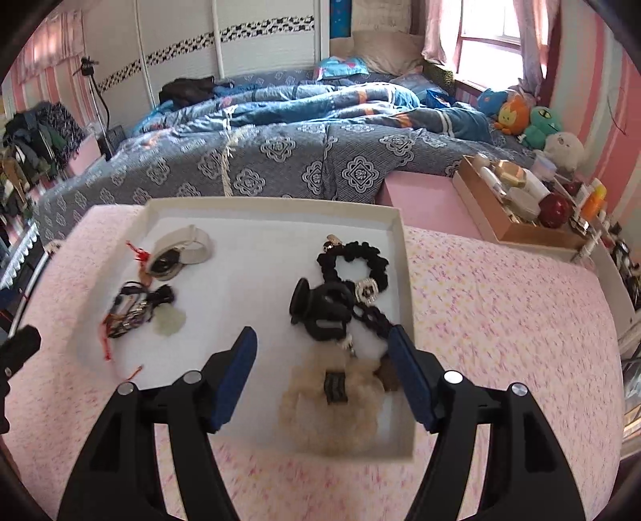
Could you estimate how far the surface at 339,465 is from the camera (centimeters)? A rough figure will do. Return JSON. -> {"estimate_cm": 13}
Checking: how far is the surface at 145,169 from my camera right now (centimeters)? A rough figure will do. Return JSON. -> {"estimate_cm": 52}
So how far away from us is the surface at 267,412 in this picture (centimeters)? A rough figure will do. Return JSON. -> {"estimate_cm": 16}
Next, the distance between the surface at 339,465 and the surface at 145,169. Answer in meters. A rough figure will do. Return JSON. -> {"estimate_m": 0.75}
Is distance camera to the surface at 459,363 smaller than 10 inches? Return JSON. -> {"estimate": true}
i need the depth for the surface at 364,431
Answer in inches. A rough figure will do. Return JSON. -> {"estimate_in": 5}
